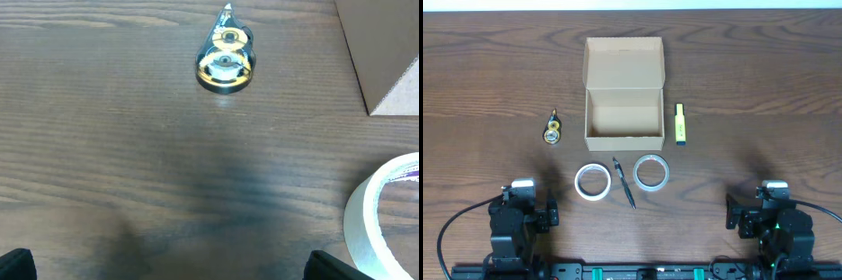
left or right for the white tape roll at pixel 399,235
(A) right
(B) left
A
Could you tell me the side and height adjustment to line the gripper up with the dispenser at pixel 226,56?
(A) 0.047 m to the left; 0.047 m down
(B) 0.047 m to the left; 0.047 m up
(C) 0.047 m to the right; 0.047 m up
(D) 0.047 m to the right; 0.047 m down
C
How far ahead along the tool axis is the dispenser at pixel 226,56 from the TCP?
(A) 0.350 m
(B) 0.170 m
B
How far ahead, along the approach direction, is the white tape roll at pixel 399,235 from the gripper fingers?
(A) 0.061 m
(B) 0.032 m
A
